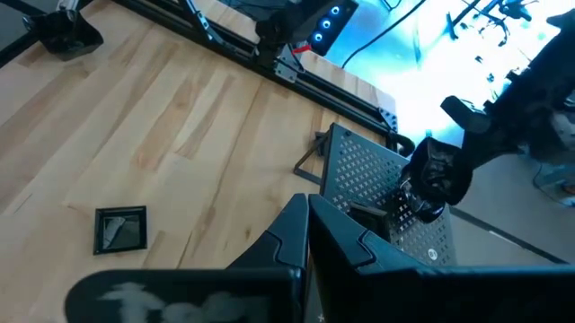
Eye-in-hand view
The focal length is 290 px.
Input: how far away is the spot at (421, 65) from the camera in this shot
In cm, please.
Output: 319.5 cm
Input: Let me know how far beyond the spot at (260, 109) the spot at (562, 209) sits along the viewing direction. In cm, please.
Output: 221.7 cm
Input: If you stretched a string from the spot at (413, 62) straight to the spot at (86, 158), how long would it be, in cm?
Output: 338.5 cm
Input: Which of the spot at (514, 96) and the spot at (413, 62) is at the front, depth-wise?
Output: the spot at (514, 96)
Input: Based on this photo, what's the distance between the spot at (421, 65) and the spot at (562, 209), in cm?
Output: 198.7 cm
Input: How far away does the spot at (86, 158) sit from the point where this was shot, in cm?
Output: 43.1 cm
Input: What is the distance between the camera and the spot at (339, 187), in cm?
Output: 40.3 cm
